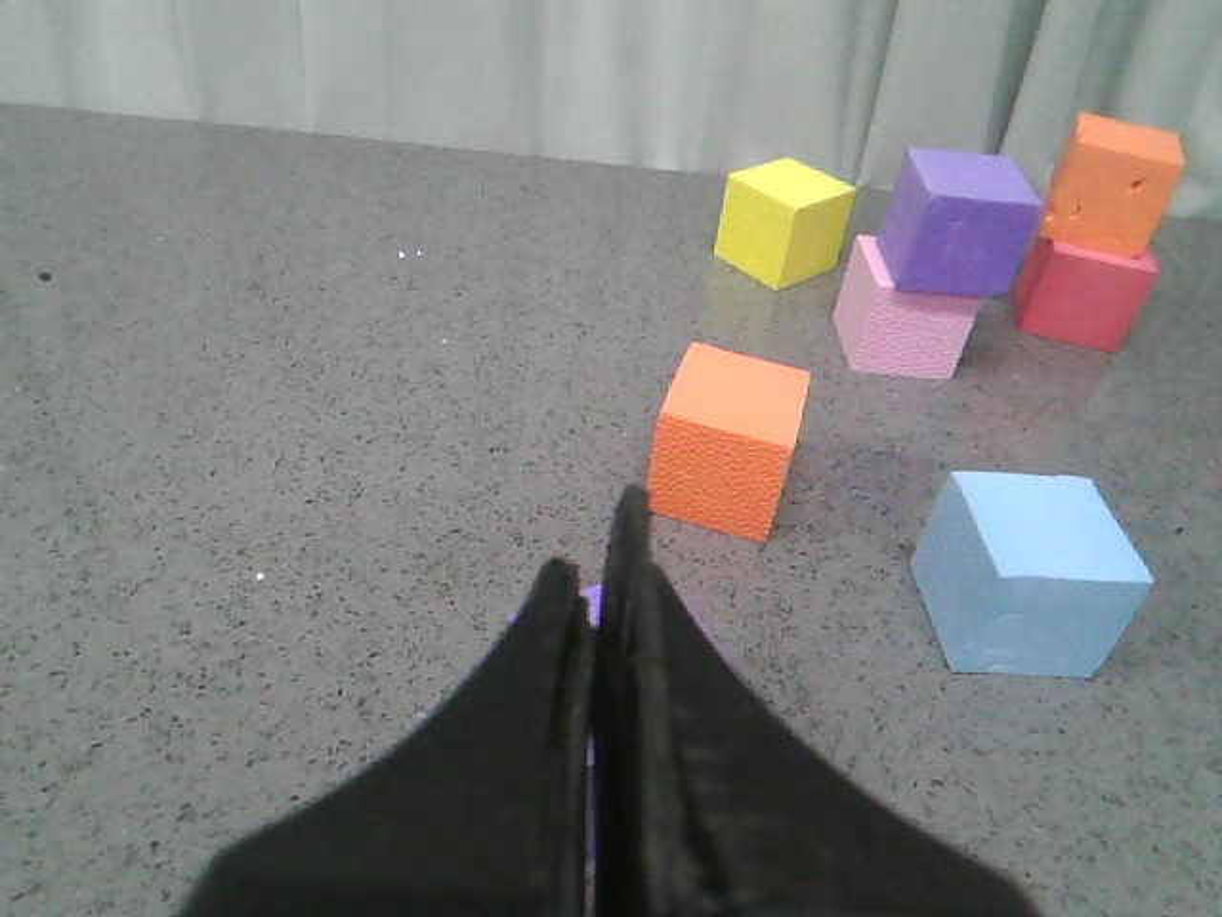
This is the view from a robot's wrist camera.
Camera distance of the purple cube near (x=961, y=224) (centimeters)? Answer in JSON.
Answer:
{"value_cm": 48.4}
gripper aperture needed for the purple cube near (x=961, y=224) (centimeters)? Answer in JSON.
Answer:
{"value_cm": 7.8}
